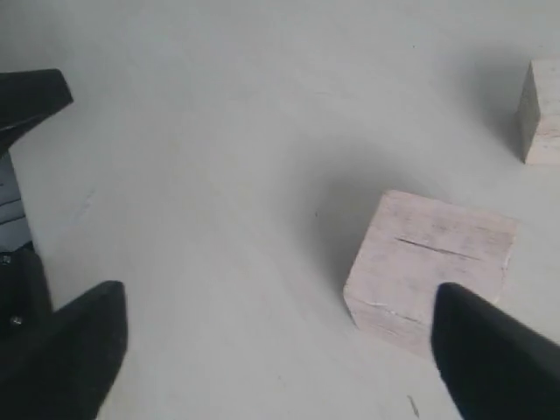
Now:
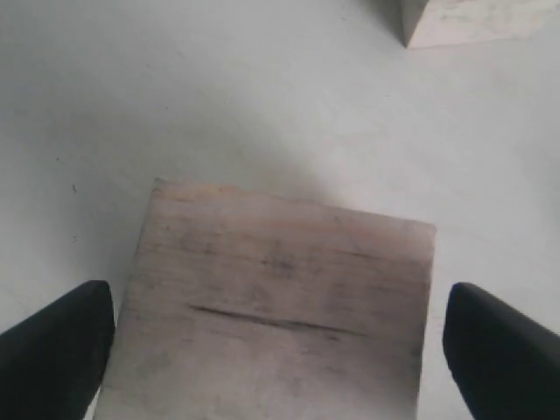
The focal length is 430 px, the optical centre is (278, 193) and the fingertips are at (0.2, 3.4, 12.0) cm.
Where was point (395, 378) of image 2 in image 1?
[491, 277]
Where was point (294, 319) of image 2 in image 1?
[445, 249]
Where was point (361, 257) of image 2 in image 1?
[480, 229]
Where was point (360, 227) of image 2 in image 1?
[480, 216]
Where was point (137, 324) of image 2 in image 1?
[371, 242]
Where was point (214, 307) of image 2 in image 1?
[407, 240]
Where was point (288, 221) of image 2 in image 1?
[446, 211]
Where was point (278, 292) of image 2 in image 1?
[438, 238]
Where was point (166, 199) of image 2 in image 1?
[389, 197]
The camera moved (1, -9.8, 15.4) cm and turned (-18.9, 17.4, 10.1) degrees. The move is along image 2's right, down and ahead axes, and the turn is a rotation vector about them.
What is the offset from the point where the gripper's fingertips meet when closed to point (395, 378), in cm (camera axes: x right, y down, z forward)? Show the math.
In image 1: (491, 277)
Lens distortion: small
With the camera's turn undone = (491, 277) rotated by (18.9, -17.4, -10.1) degrees = (344, 108)
Shift in y = 108 - 378 = -270 px
Pixels from centre = 108 - 193 = -85 px
Depth = (focal length * move down - pixels from centre * move ahead) / shift = (430 * (-9.8) - (-85) * 15.4) / (-270) = (-4214 - (-1309)) / (-270) = -2905 / (-270) = 10.8 cm
Right of the camera = (x - centre x) * depth / focal length = (395 - 278) * 10.8 / 430 = 2.9 cm
Down from the camera = (y - centre y) * depth / focal length = (378 - 193) * 10.8 / 430 = 4.6 cm
From the fingertips = (right, down, depth) - fingertips = (2.9, 4.6, 10.8) - (0.2, 3.4, 12.0) = (2.7, 1.2, -1.2) cm
Between the fingers? maybe
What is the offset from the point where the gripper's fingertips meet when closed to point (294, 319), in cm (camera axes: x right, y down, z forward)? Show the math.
In image 1: (445, 249)
Lens distortion: small
With the camera's turn undone = (445, 249) rotated by (18.9, -17.4, -10.1) degrees = (303, 89)
Shift in y = 89 - 319 = -230 px
Pixels from centre = 89 - 193 = -104 px
Depth = (focal length * move down - pixels from centre * move ahead) / shift = (430 * (-9.8) - (-104) * 15.4) / (-230) = (-4214 - (-1601.6)) / (-230) = -2612.4 / (-230) = 11.4 cm
Right of the camera = (x - centre x) * depth / focal length = (294 - 278) * 11.4 / 430 = 0.4 cm
Down from the camera = (y - centre y) * depth / focal length = (319 - 193) * 11.4 / 430 = 3.3 cm
From the fingertips = (right, down, depth) - fingertips = (0.4, 3.3, 11.4) - (0.2, 3.4, 12.0) = (0.2, -0.1, -0.6) cm
Between the fingers? yes
